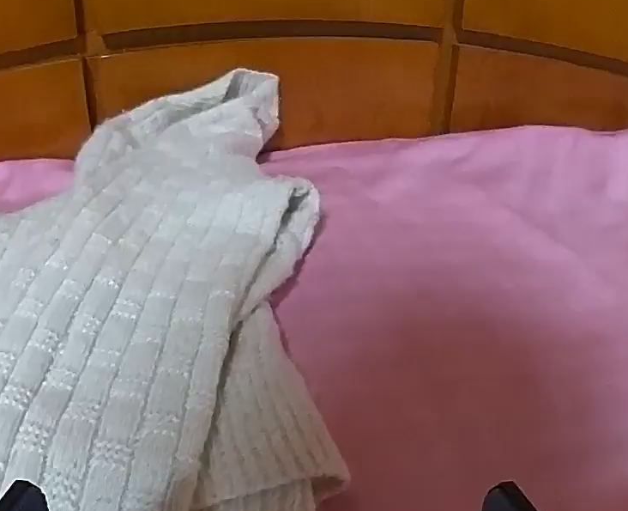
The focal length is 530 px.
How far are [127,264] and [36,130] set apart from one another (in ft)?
0.986

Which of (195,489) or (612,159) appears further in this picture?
(612,159)

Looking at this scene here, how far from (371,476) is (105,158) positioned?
340 millimetres

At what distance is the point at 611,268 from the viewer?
0.409 m

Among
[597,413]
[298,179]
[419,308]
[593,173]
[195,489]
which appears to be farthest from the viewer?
[593,173]

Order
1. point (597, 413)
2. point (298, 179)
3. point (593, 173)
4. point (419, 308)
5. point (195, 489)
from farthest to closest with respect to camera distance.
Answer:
point (593, 173) → point (298, 179) → point (419, 308) → point (597, 413) → point (195, 489)

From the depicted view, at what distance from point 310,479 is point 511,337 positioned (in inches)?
7.06

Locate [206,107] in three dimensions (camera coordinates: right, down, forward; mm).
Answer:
(-109, -157, 532)

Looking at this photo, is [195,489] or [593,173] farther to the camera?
[593,173]

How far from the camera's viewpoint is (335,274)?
0.372 m

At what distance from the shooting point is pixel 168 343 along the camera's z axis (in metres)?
0.272

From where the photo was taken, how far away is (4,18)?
44.2 centimetres

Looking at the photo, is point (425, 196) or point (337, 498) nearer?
point (337, 498)

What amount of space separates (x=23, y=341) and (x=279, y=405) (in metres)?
0.154

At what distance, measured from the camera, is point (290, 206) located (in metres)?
0.393

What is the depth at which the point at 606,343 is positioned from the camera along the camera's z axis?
1.092ft

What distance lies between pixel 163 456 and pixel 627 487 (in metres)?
0.250

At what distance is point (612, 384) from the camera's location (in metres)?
0.301

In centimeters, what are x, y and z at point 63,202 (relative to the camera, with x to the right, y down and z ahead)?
(-19.9, -4.8, 39.0)

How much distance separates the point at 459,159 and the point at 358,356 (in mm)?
294

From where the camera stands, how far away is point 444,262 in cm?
39.3

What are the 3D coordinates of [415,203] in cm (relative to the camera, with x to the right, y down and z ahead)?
(8.9, -4.7, 45.8)

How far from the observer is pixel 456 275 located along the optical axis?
15.01 inches
